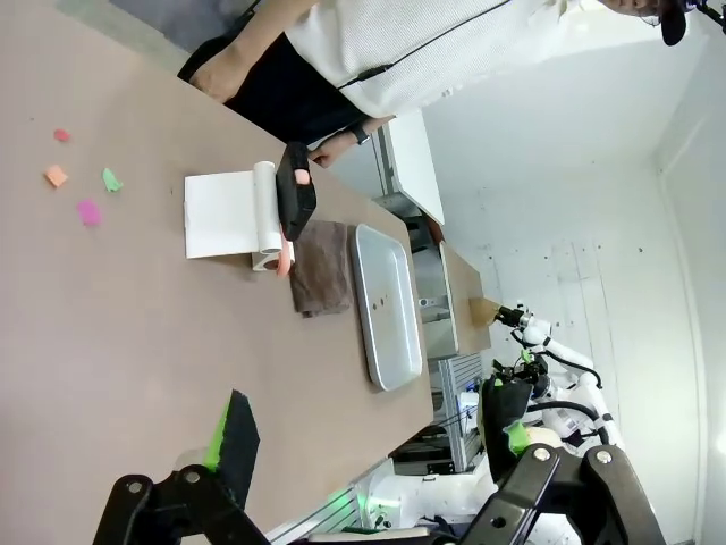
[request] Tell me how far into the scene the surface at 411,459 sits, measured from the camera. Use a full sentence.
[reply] Along the camera's viewing axis, the surface at 411,459 is 222 centimetres out.
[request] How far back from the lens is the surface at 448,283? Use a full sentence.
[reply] Measured from the camera, the surface at 448,283 is 216 centimetres away.
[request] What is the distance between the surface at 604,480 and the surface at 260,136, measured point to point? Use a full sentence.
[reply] The distance separating the surface at 604,480 and the surface at 260,136 is roughly 65 centimetres.
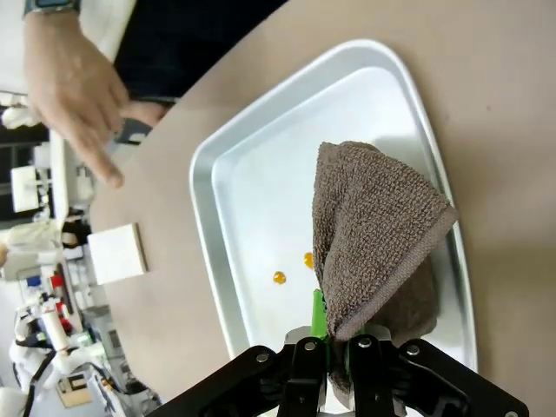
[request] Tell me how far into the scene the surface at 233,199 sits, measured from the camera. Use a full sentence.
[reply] Along the camera's viewing axis, the surface at 233,199 is 37 centimetres out.
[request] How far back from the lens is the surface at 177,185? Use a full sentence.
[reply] Measured from the camera, the surface at 177,185 is 47 centimetres away.
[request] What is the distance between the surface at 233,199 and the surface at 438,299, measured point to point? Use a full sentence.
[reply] The distance separating the surface at 233,199 and the surface at 438,299 is roughly 25 centimetres.
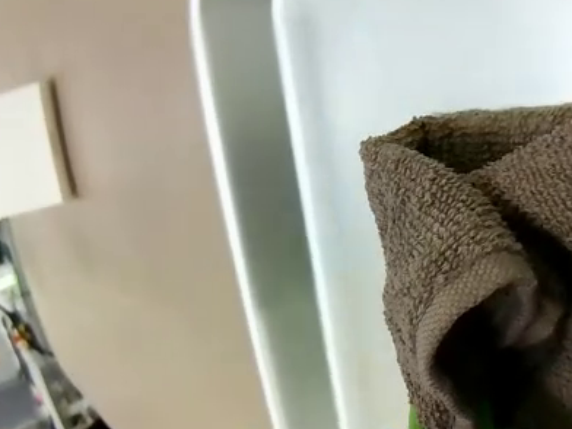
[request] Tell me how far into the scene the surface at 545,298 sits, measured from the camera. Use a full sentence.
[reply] Along the camera's viewing axis, the surface at 545,298 is 10 centimetres out.
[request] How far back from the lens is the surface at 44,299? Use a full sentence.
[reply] Measured from the camera, the surface at 44,299 is 74 centimetres away.
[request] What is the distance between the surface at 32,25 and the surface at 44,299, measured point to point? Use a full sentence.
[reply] The distance separating the surface at 32,25 and the surface at 44,299 is roughly 45 centimetres.
